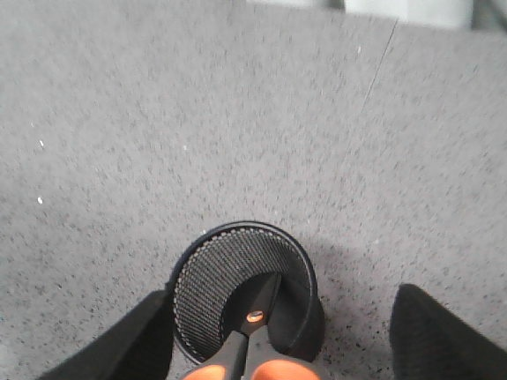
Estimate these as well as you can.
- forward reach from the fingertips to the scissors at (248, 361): 0.05 metres
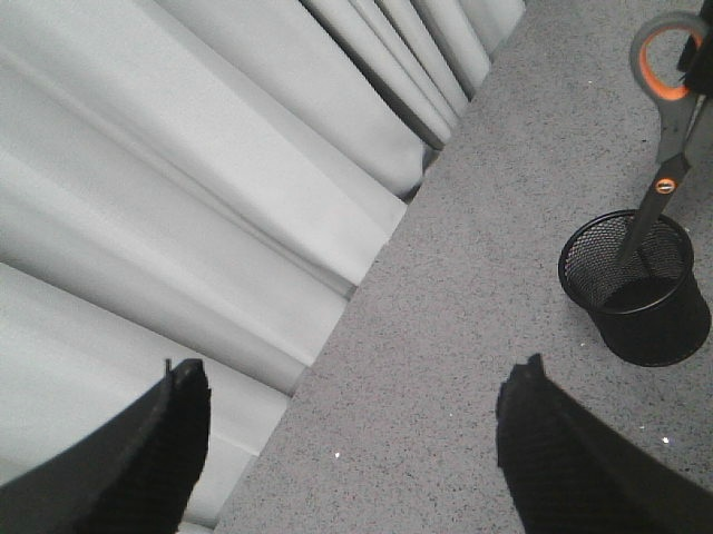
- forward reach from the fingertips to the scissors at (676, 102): 0.22 metres
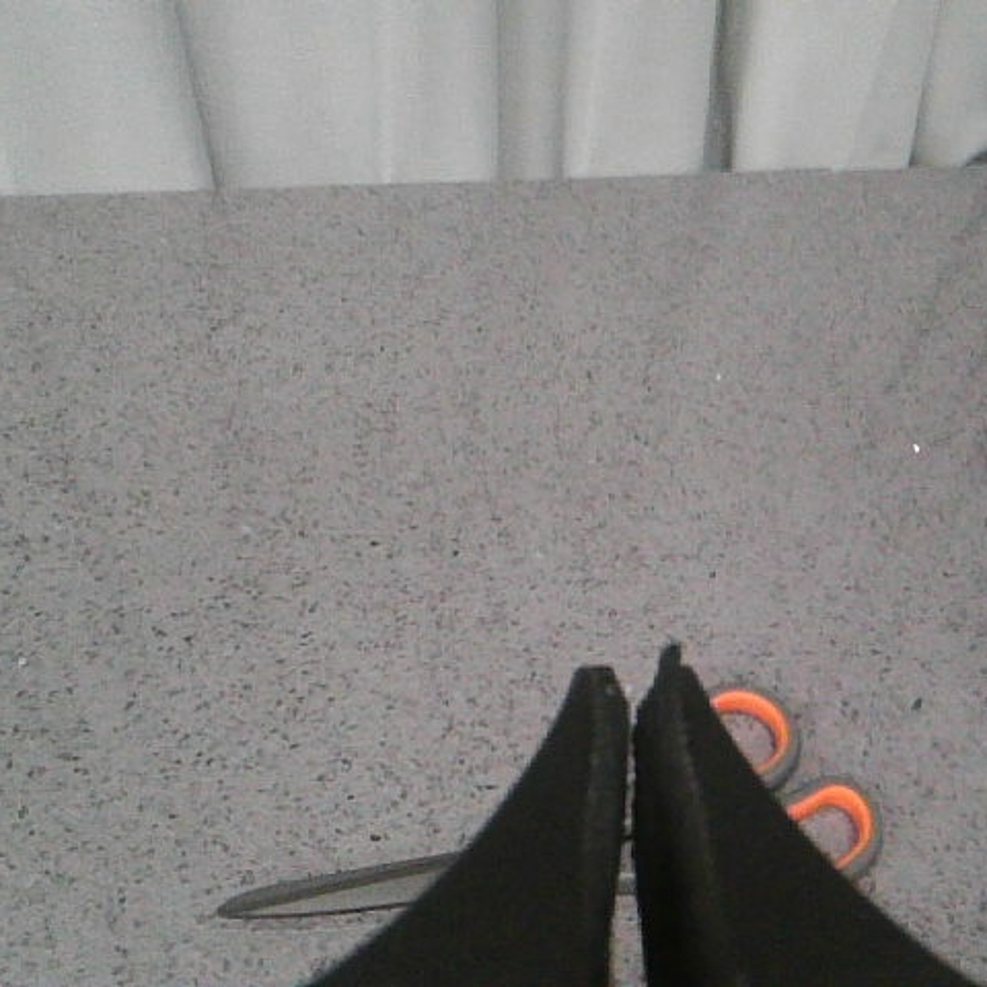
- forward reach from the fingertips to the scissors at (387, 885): 0.14 metres
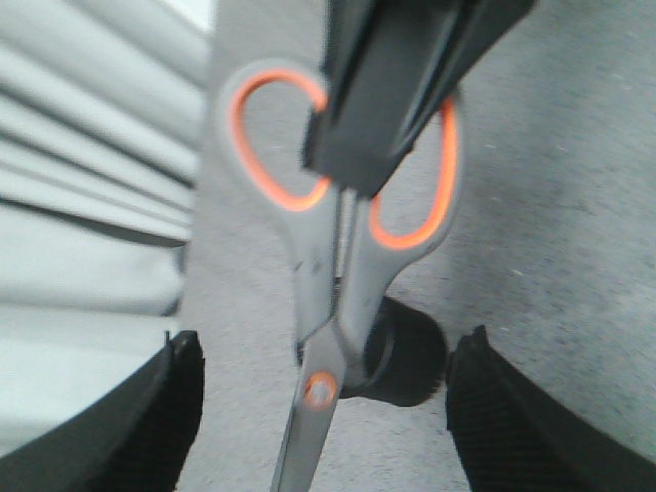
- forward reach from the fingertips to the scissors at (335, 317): 0.04 metres
